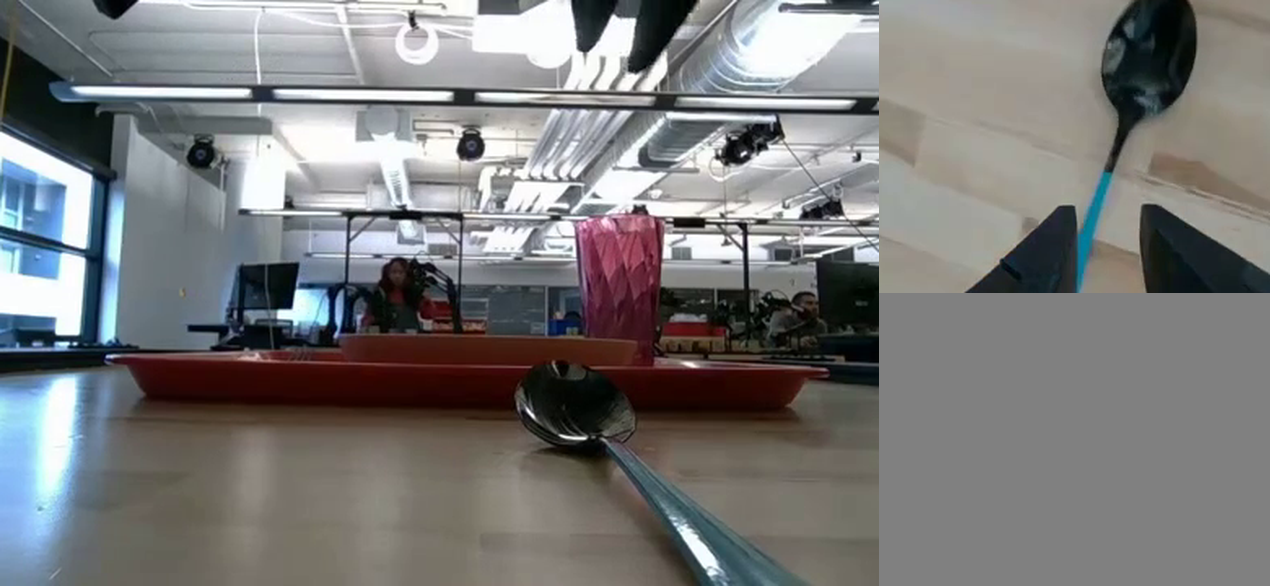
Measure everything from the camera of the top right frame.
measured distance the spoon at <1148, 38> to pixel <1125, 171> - 68 mm
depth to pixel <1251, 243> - 231 mm
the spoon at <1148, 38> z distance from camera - 209 mm
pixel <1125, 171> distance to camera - 236 mm
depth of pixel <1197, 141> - 226 mm
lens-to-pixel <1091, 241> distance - 248 mm
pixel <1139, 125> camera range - 230 mm
